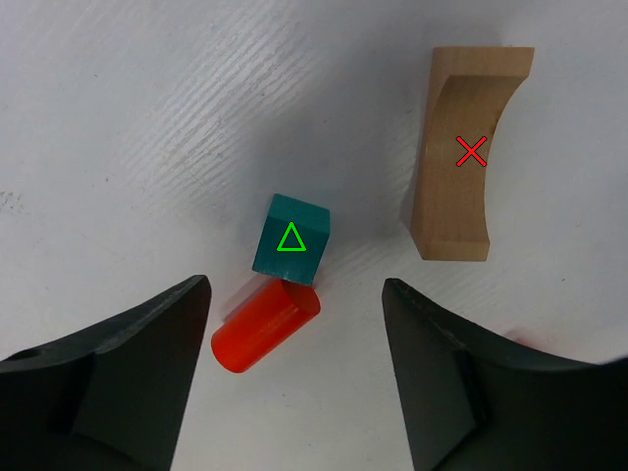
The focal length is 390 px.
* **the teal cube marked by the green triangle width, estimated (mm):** 24
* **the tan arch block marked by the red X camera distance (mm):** 145
